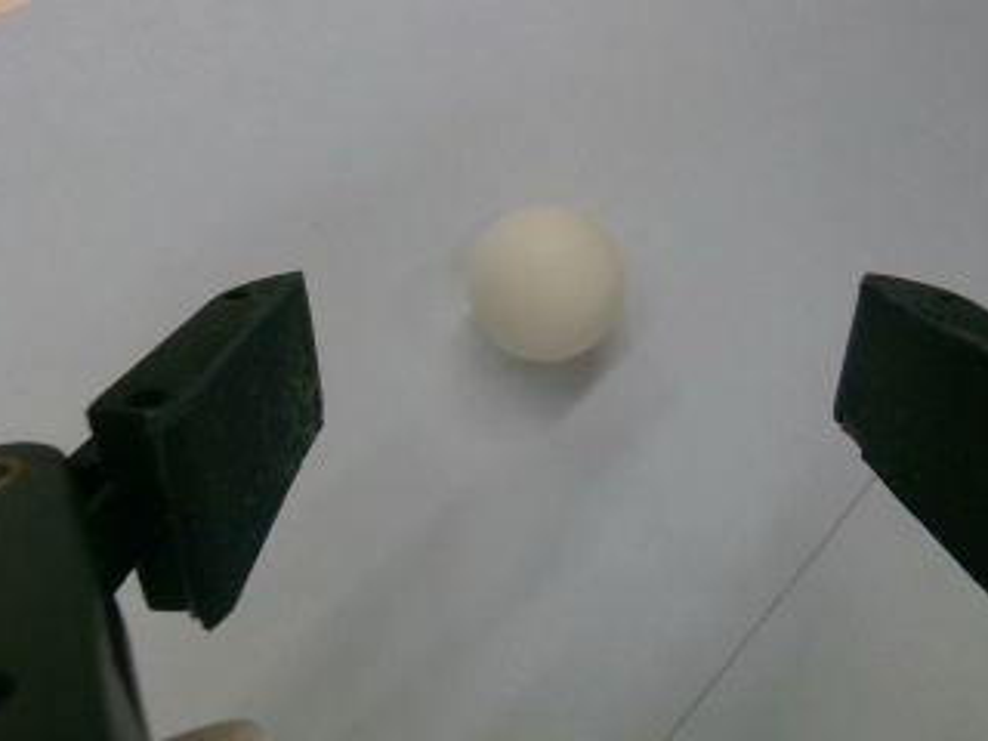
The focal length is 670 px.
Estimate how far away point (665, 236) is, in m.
0.208
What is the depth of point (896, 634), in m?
0.161
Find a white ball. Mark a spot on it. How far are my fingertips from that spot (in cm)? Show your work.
Where the fingertips would meet: at (566, 341), depth ≈ 10.8 cm
White ball: at (548, 263), depth ≈ 15.5 cm
Forward = object depth − fingertip depth = 15.5 − 10.8 = 4.7 cm
Right of the fingertips ≈ -0.2 cm
Down from the fingertips ≈ -2.0 cm
Total distance = √(forward² + right² + down²) = √(4.7² + (-0.2)² + (-2.0)²) = 5.1 cm
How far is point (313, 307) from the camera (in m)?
0.185
